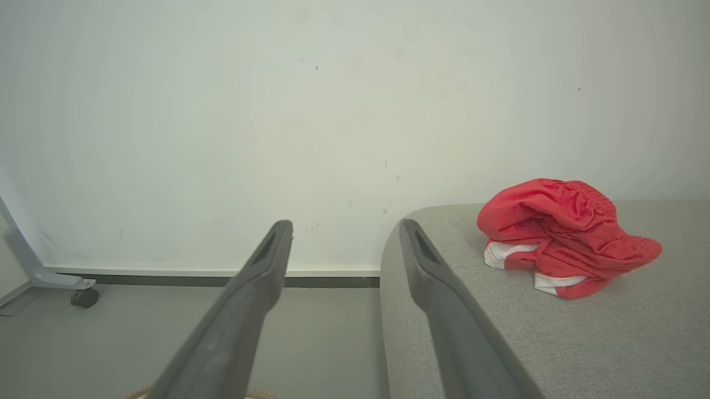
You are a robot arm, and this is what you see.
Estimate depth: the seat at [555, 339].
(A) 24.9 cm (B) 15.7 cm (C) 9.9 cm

(A)

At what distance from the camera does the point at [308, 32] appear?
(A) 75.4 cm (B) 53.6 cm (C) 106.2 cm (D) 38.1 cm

(B)

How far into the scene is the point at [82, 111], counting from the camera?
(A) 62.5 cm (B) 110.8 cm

(A)

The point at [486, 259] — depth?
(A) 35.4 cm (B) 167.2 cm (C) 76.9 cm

(A)

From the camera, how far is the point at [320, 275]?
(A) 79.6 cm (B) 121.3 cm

(A)

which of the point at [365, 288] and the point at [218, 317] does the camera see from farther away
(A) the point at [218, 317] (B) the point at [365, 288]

(B)

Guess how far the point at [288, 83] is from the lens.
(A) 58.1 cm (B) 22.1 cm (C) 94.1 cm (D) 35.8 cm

(A)

